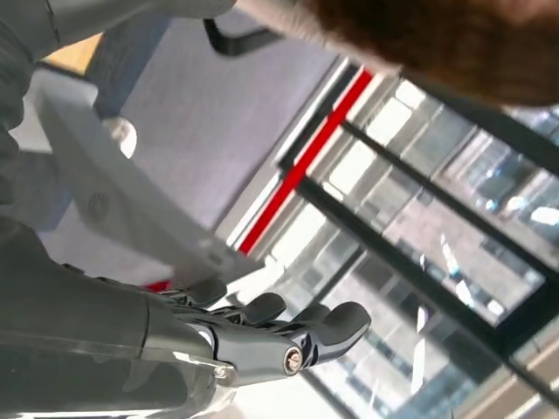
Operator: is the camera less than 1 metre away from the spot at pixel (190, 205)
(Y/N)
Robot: N
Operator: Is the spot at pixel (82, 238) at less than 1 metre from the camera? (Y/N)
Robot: N
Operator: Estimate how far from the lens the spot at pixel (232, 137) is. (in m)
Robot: 2.62 metres
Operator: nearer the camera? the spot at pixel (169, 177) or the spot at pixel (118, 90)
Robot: the spot at pixel (118, 90)
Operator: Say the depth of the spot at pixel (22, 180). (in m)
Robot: 1.52 metres
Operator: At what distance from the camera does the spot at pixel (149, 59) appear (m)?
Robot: 1.67 metres
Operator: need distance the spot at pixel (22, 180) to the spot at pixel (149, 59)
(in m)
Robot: 0.77 metres
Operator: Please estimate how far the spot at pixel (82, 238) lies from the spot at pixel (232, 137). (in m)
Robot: 1.18 metres
